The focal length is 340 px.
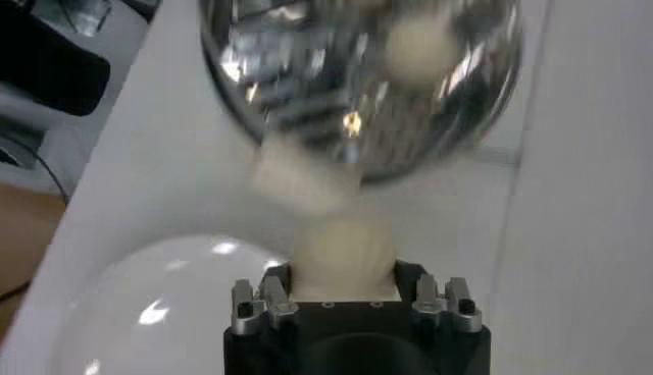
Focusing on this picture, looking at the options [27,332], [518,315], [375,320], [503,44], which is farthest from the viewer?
[518,315]

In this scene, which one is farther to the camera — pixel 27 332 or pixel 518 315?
pixel 518 315

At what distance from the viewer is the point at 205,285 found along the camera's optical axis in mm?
413

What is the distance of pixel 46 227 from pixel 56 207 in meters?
0.065

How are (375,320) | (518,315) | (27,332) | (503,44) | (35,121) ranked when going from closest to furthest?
(375,320), (503,44), (27,332), (518,315), (35,121)

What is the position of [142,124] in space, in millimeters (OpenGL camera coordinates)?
(-238, 88, -425)

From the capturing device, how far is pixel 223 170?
44.1cm

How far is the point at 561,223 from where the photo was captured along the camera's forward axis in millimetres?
542

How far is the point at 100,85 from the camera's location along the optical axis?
2.804 ft

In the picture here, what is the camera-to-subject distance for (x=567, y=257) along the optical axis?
53.6 cm

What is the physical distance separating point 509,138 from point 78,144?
0.976 metres

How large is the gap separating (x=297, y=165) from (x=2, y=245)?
117.9 centimetres

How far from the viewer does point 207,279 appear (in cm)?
41.4

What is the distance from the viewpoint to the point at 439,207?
1.648ft

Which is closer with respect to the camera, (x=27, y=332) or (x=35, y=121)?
(x=27, y=332)

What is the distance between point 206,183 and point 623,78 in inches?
29.46

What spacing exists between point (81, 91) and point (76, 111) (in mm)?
53

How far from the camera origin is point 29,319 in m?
0.373

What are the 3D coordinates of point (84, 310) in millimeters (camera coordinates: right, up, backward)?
(-271, -129, -368)

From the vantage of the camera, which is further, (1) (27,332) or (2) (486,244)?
(2) (486,244)

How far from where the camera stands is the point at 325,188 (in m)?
0.268

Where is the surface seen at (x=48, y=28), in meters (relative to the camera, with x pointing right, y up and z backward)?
(-0.645, 0.381, -0.765)

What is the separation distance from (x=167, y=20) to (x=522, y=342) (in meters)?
0.686
